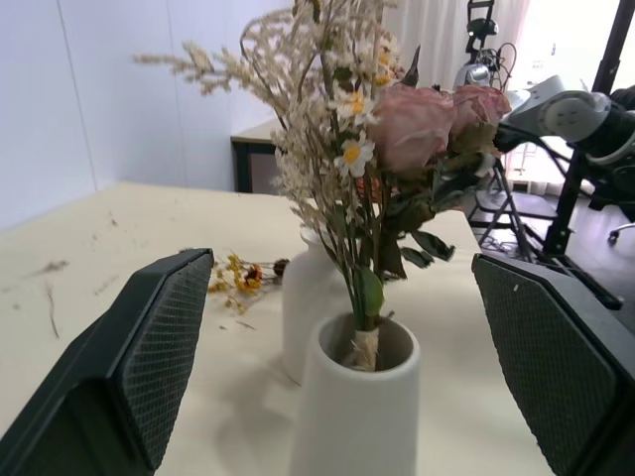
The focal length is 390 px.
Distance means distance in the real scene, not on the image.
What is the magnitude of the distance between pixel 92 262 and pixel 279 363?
0.343 m

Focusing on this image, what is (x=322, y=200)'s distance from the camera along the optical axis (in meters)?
0.190

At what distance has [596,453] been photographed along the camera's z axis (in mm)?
62

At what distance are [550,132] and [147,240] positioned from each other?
57.8cm

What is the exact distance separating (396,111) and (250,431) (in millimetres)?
262

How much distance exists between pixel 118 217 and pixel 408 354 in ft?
2.215

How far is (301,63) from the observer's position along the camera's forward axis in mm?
176

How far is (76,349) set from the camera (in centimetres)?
6.2

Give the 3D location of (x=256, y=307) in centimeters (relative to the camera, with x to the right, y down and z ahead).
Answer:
(-7.2, 8.2, 46.3)

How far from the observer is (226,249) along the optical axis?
0.602 metres

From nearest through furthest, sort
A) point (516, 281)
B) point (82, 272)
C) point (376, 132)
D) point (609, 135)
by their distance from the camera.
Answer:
point (516, 281) → point (376, 132) → point (609, 135) → point (82, 272)

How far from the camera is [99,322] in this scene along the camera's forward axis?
2.63 inches

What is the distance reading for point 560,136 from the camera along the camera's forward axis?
16.67 inches

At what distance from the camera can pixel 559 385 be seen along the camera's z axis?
0.069m

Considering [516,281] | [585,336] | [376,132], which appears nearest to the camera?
[585,336]

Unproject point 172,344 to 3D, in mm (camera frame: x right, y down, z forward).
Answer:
(-28, 21, 76)

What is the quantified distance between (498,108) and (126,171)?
36.08 inches

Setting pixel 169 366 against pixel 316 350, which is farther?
pixel 316 350

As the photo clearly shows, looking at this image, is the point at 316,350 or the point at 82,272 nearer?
the point at 316,350

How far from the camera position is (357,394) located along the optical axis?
18.3 centimetres

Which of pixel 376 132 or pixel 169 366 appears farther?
pixel 376 132

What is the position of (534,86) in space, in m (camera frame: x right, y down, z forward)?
(0.243, -0.171, 0.435)

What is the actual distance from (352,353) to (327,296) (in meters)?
0.095
